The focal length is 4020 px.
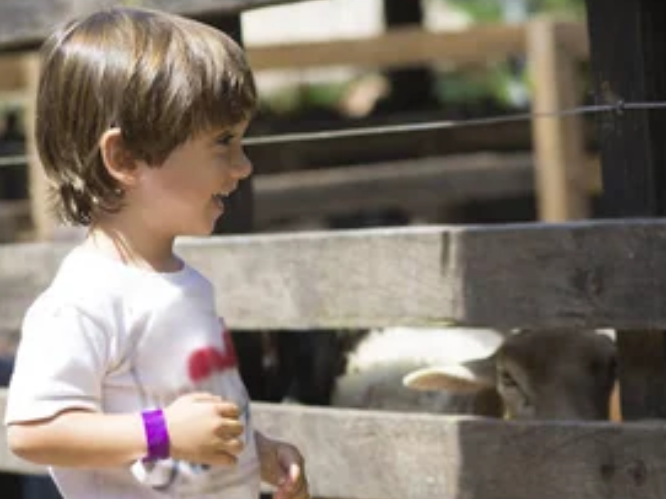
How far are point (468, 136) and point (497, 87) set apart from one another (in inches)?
1660

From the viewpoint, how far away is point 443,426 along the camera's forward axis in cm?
898

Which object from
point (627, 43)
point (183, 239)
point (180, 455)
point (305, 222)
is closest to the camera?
point (180, 455)

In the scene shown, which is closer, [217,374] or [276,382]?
[217,374]

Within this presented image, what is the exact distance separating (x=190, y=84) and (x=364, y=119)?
64.3ft

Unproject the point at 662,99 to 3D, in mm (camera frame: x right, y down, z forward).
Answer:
(666, -303, 8141)

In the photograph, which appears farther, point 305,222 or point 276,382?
point 305,222

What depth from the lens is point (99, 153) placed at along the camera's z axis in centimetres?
637

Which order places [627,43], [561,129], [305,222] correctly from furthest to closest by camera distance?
[305,222]
[561,129]
[627,43]

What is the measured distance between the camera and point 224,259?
9.85 metres

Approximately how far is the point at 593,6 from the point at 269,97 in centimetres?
5143

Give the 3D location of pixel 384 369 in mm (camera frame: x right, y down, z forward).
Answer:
(152, 354, 11823)

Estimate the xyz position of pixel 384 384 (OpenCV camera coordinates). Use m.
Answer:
(0.15, 0.39, 11.57)

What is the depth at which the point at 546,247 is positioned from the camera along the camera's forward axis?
844 cm

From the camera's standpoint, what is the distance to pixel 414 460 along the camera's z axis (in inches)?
359

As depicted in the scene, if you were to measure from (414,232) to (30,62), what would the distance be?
443 inches

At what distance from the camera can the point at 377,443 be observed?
9299 millimetres

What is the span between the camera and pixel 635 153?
825 cm

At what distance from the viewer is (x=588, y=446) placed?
8.39m

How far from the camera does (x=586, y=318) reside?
8334 mm

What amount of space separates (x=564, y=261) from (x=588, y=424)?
1.13ft

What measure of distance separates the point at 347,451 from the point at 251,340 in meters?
1.41
